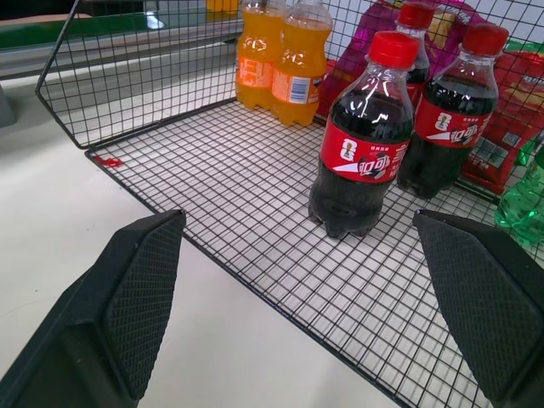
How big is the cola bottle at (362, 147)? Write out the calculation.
Physical size ≈ 15.6 cm
Edge pixels: (334, 238), (398, 32)
Apparent size = √((398 - 334)² + (238 - 32)²) = 216 px
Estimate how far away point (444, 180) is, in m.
0.325
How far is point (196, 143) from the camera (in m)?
0.373
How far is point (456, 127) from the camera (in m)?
0.283
